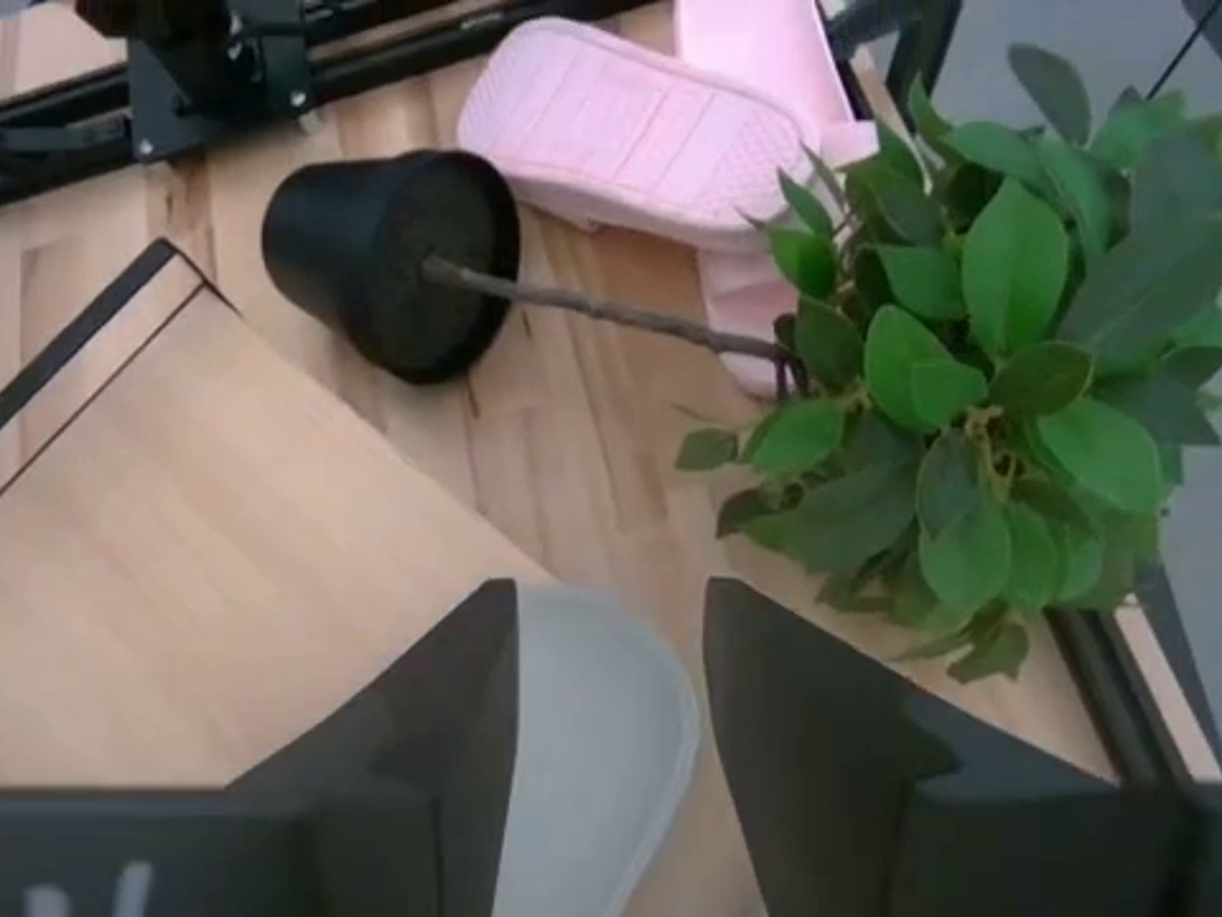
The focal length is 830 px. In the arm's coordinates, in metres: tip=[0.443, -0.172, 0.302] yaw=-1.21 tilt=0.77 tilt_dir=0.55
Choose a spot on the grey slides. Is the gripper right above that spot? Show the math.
Grey slides: pixel (602, 727)
Going straight down, the gripper lands at: (664, 711)
Offset right in the picture ≈ -0.017 m
Offset up in the picture ≈ -0.003 m
Picture right, in the arm's axes = (cos(yaw), sin(yaw)) = (cos(-1.21), sin(-1.21)) = (0.353, -0.936)
Picture up, in the arm's axes = (-sin(yaw), cos(yaw)) = (0.936, 0.353)
Move = offset right × picture right + offset up × picture up = -0.017 × (0.353, -0.936) + (-0.003) × (0.936, 0.353) = (-0.009, 0.015) m
Target = tip + move = (0.443, -0.172) + (-0.009, 0.015) = (0.434, -0.157) m
Distance to move = √((-0.009)² + 0.015²) = 0.017 m
Lined up (within 0.02 m)? 0.017 < 0.02, so yes
